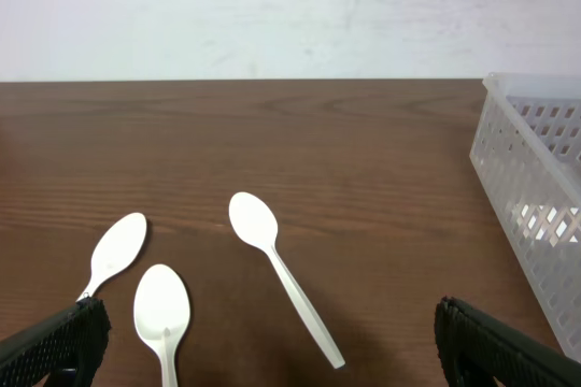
Input: how far to the white basket at column 540, row 145 from the fingertips
Tell me briefly.
Output: Around 256 millimetres, I'd say.
Input: In the approach direction, what's the distance between the fingertips and the white plastic spoon at column 160, row 304? Tell me briefly.
Output: Close to 114 millimetres.
Input: For alignment with the white plastic spoon at column 160, row 304, is a rightward move of the end effector required?
Output: nope
